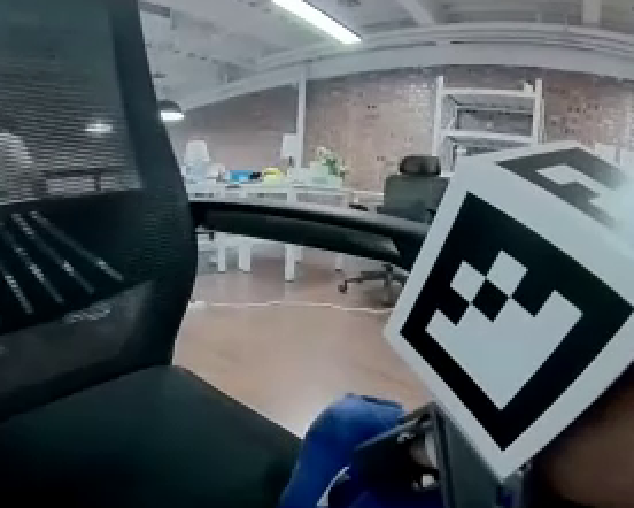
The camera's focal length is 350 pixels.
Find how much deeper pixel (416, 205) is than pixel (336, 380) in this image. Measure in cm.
Around 137 centimetres.
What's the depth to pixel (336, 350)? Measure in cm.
Around 160 centimetres.
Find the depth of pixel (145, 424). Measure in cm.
Around 29 centimetres.
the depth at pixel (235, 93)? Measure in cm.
Around 551 centimetres.
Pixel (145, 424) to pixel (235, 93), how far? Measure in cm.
Around 599 centimetres.
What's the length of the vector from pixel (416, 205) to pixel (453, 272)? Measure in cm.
Around 271 centimetres.
